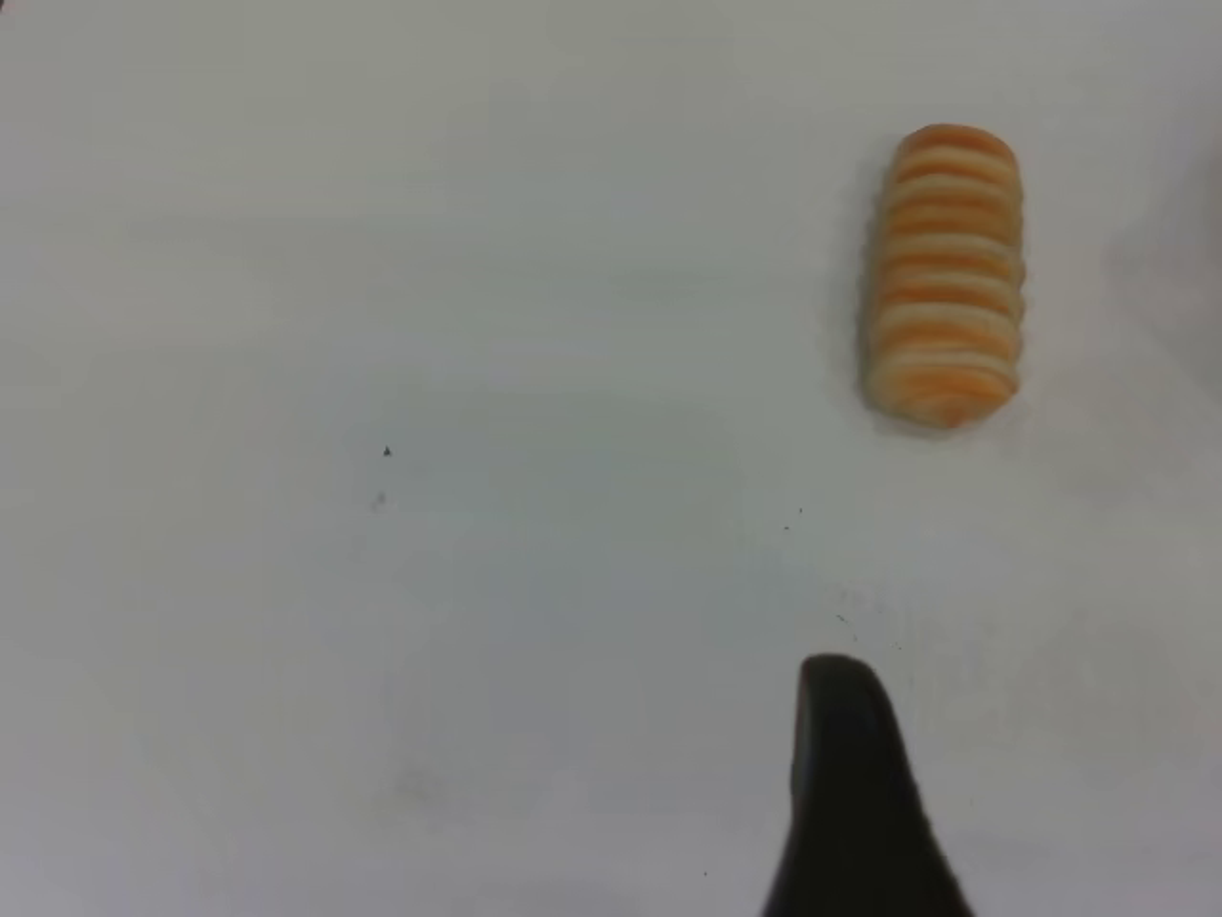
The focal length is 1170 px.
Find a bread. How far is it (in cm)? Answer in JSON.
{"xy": [946, 274], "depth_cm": 48.8}
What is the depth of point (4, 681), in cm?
43.0
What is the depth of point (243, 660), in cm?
44.0
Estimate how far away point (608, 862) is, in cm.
42.1
